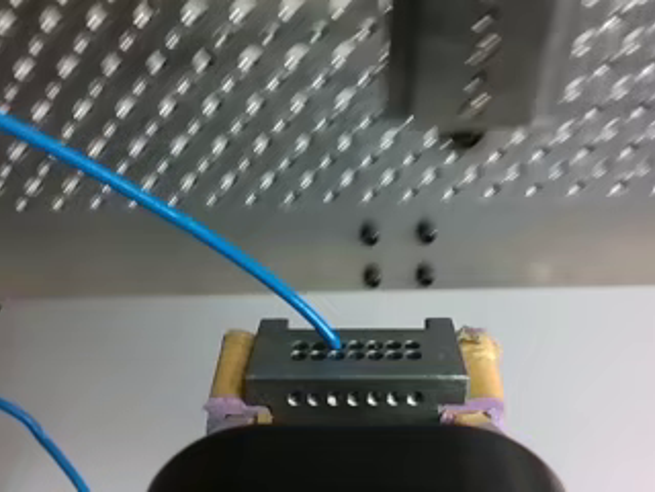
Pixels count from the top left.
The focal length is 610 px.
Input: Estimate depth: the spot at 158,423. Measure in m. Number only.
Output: 0.431
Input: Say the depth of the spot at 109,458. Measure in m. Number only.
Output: 0.445
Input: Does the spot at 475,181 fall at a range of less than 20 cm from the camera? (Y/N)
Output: N
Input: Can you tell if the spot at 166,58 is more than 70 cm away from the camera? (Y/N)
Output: N
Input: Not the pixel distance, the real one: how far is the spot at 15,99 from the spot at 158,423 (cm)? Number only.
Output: 23.4
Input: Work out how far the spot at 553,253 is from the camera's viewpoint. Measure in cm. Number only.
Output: 34.1
